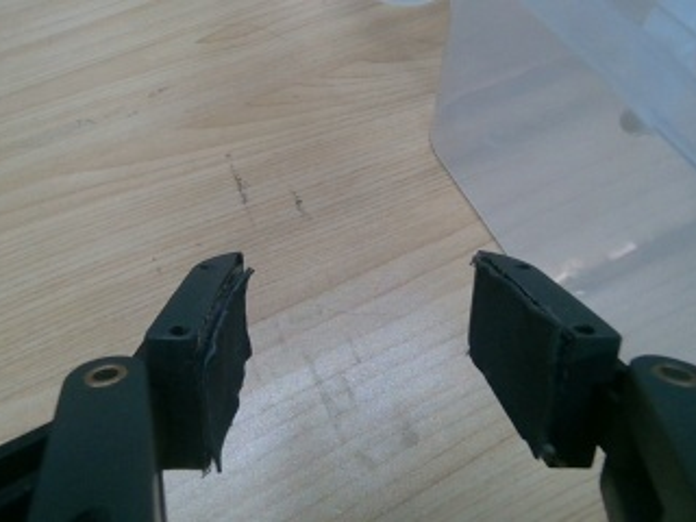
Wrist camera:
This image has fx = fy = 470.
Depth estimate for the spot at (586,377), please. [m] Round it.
~0.07 meters
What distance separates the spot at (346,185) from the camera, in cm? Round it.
~20 centimeters
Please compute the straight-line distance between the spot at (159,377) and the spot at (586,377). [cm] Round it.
~6 centimeters
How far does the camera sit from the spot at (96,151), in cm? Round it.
~22 centimeters
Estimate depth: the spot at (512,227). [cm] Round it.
~18 centimeters
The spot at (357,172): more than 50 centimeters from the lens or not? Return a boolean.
false
